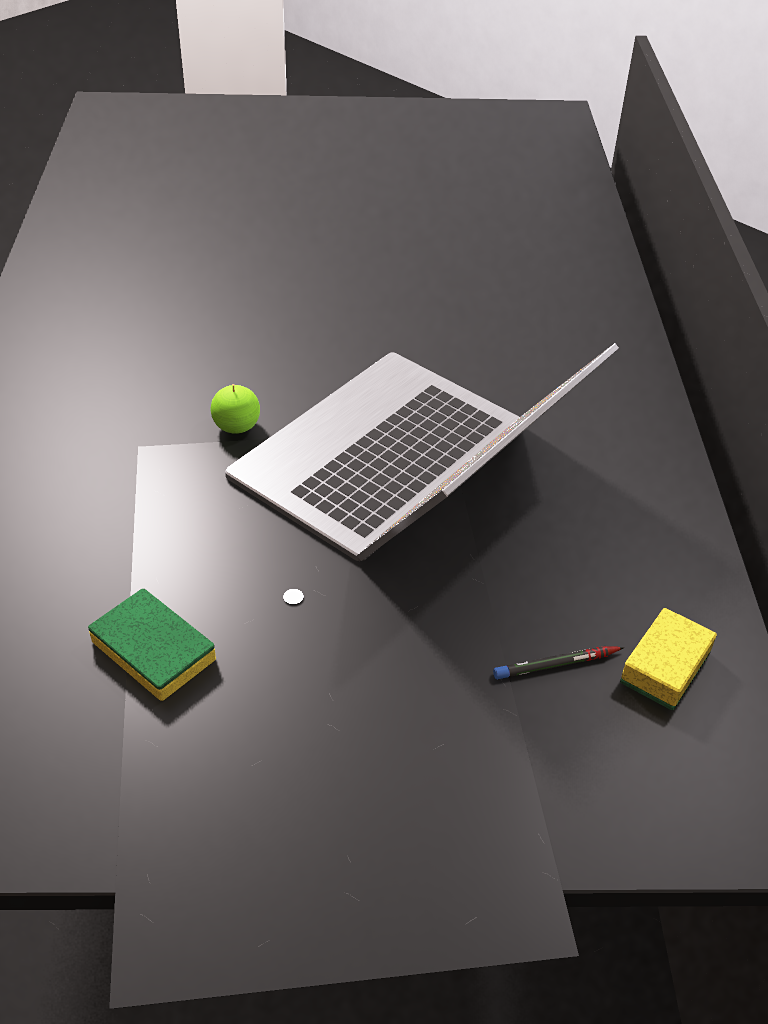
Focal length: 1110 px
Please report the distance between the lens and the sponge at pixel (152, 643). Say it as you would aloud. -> one hundred nine centimetres
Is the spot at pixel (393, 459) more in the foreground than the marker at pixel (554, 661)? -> no
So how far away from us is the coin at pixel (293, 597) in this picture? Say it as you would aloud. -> one hundred seventeen centimetres
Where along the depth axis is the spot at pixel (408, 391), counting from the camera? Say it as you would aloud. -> one hundred forty-one centimetres
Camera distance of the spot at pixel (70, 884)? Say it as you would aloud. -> ninety-four centimetres
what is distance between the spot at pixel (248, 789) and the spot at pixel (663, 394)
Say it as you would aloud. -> seventy-six centimetres
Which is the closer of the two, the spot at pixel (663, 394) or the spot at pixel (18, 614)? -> the spot at pixel (18, 614)
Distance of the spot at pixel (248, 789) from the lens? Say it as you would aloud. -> one hundred one centimetres
